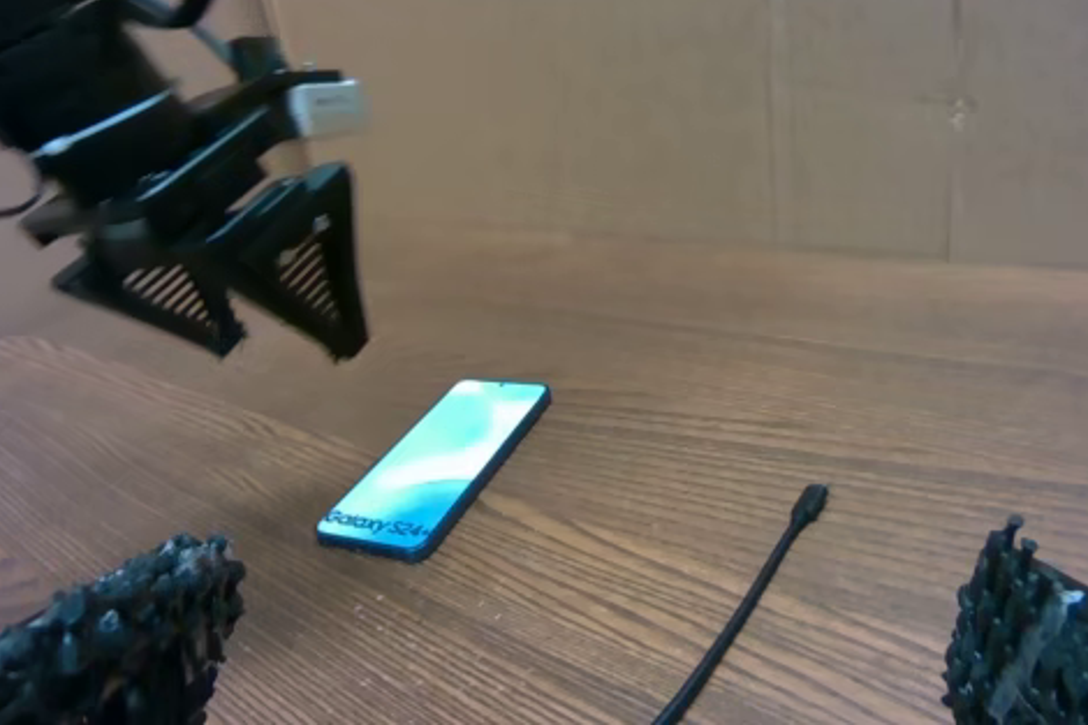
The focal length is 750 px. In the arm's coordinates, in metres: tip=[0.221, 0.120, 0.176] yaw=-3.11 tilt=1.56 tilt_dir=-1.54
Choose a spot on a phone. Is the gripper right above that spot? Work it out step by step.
Phone: pixel (394, 517)
Spot straight below the gripper: below the image
Error right in the image ≈ -0.144 m
Error up in the image ≈ 0.243 m
Image right, in the arm's axes = (cos(yaw), sin(yaw)) = (cos(-3.11), sin(-3.11)) = (-1.000, -0.032)
Image up, in the arm's axes = (-sin(yaw), cos(yaw)) = (0.032, -1.000)
Move = error right * image right + error up * image up = -0.144 * (-1.000, -0.032) + 0.243 * (0.032, -1.000) = (0.152, -0.238) m
New position = tip + move = (0.221, 0.120) + (0.152, -0.238) = (0.373, -0.118) m
Length of the move = sqrt(0.152^2 + (-0.238)^2) = 0.282 m
Lined up (within 0.02 m)? 0.282 >= 0.02, so no
